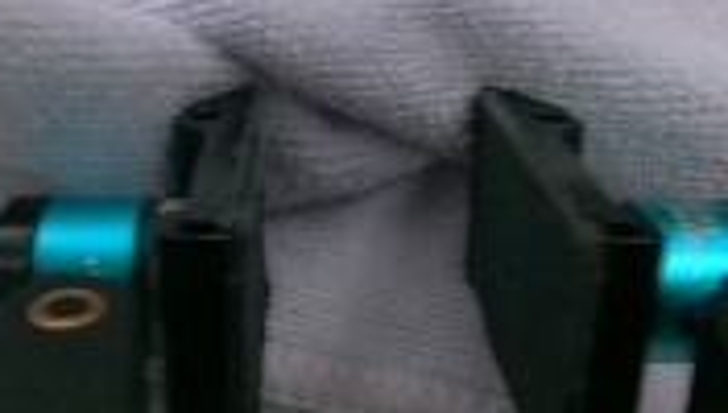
Question: Which is closer to where the photo was taken from, the surface at column 225, row 253 or the surface at column 357, row 200?
Answer: The surface at column 225, row 253.

Question: Range to the surface at column 246, row 51?
Answer: 0.092 meters.

Question: How far away from the viewer does the surface at column 395, row 410 sit?
Answer: 0.106 meters.

Question: Taking 0.03 meters as the threshold, is the surface at column 514, row 282 beyond it from the camera? Reply YES or NO.
Answer: YES.

Question: What is the distance between the camera and the surface at column 498, row 315?
Answer: 0.091 meters.

Question: What's the depth to the surface at column 564, row 241?
Answer: 0.074 meters.

Question: what is distance between the surface at column 357, row 200 and the surface at column 564, row 241
Answer: 0.031 meters.

Question: Distance, the surface at column 514, row 282 to the surface at column 246, row 51?
Answer: 0.035 meters.

